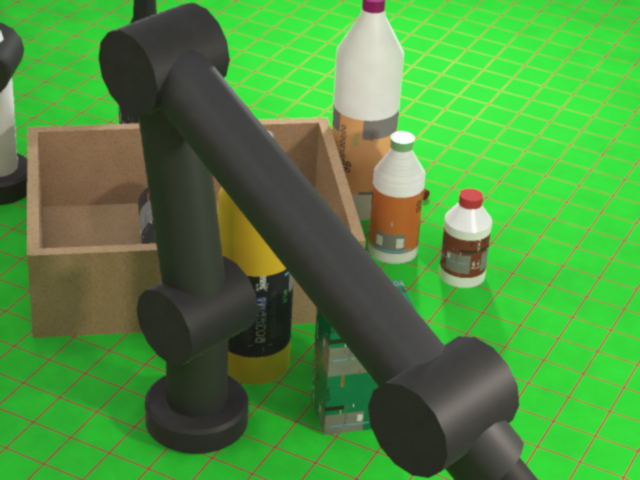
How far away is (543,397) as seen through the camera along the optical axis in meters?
1.882

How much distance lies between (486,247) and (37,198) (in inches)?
22.31

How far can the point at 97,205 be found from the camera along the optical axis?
85.61 inches

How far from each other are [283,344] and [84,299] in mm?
247

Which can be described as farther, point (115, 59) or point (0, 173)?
point (0, 173)

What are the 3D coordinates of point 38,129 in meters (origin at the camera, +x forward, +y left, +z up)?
(2.105, 0.370, 0.145)

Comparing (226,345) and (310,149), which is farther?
(310,149)

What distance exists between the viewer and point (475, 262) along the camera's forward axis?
6.696 ft

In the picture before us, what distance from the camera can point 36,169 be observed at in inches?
79.60

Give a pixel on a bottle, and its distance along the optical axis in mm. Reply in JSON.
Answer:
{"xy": [366, 99], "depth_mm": 2078}

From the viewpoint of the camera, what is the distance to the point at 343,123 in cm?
211.1

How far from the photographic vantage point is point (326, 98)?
246.1 cm

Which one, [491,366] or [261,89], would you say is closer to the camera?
[491,366]

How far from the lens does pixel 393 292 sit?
4.617 feet

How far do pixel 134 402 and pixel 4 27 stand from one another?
57.0 centimetres

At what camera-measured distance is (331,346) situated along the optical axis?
1.737 m

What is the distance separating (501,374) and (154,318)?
47.7cm

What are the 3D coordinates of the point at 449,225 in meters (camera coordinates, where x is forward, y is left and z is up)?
(2.024, -0.163, 0.018)
